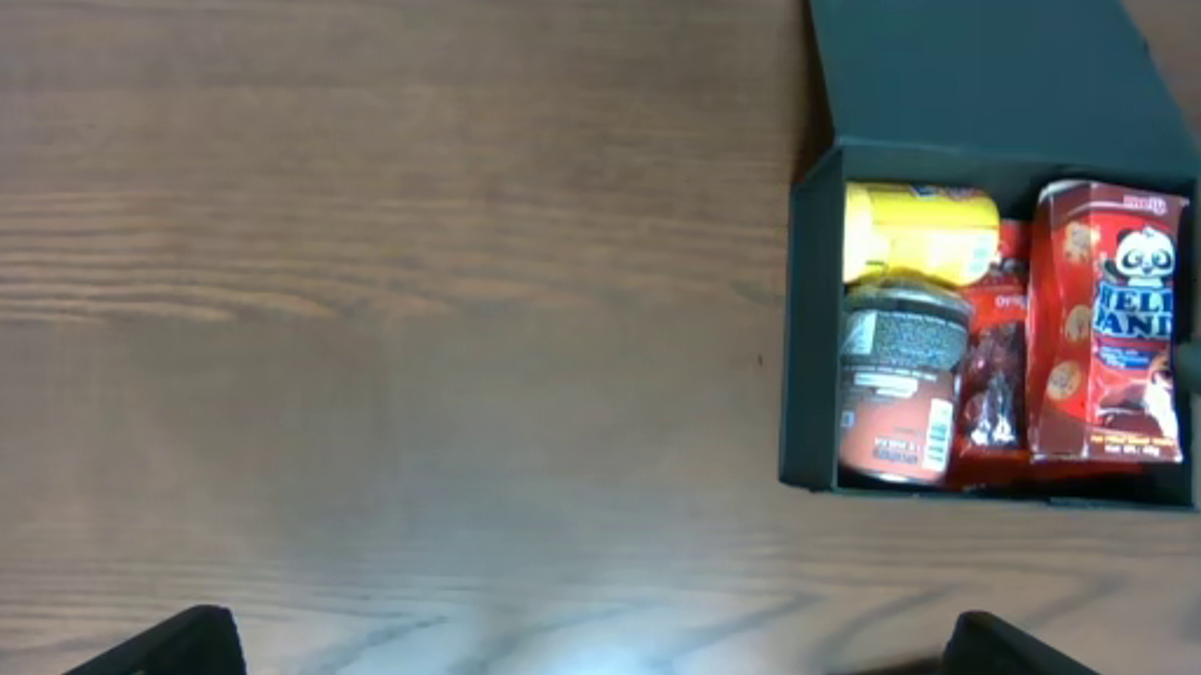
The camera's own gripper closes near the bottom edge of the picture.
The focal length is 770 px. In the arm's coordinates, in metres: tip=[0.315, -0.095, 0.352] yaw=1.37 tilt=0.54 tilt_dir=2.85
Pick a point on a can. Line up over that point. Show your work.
Can: at (911, 312)
Spot straight below the gripper: (546, 483)
Gap right in the image: about 0.190 m
Gap up in the image: about 0.096 m
Image right, in the arm's axes = (cos(yaw), sin(yaw)) = (cos(1.37), sin(1.37)) = (0.199, 0.980)
Image up, in the arm's axes = (-sin(yaw), cos(yaw)) = (-0.980, 0.199)
Move = gap right * image right + gap up * image up = 0.190 * (0.199, 0.980) + 0.096 * (-0.980, 0.199) = (-0.056, 0.205) m
New position = tip + move = (0.315, -0.095) + (-0.056, 0.205) = (0.259, 0.110) m
Length of the move = sqrt((-0.056)^2 + 0.205^2) = 0.213 m
Lined up before moving (within 0.02 m)? 0.213 >= 0.02, so no
